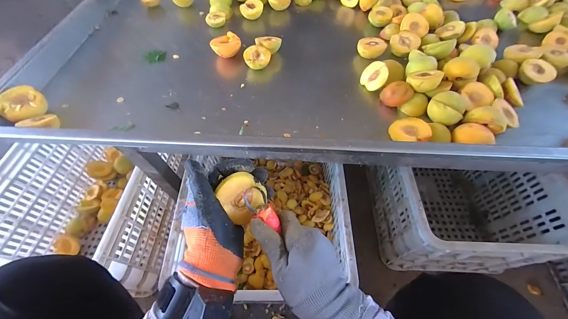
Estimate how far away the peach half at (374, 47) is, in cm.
57.1
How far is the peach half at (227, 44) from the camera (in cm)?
58.7
